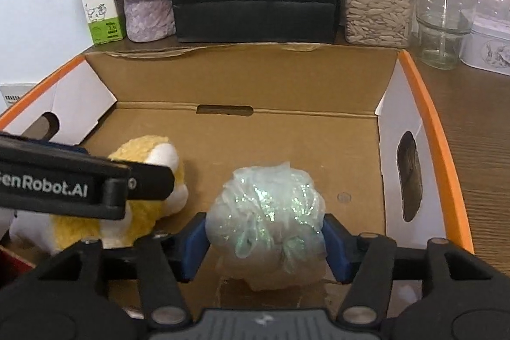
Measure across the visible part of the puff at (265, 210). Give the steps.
Physical size ≈ 5.6 cm
Endpoints: (263, 166), (269, 290)
Size in the image = √((269 - 263)² + (290 - 166)²) = 124 px
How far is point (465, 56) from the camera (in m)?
0.385
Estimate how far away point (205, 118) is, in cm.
31.8
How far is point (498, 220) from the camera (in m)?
0.190
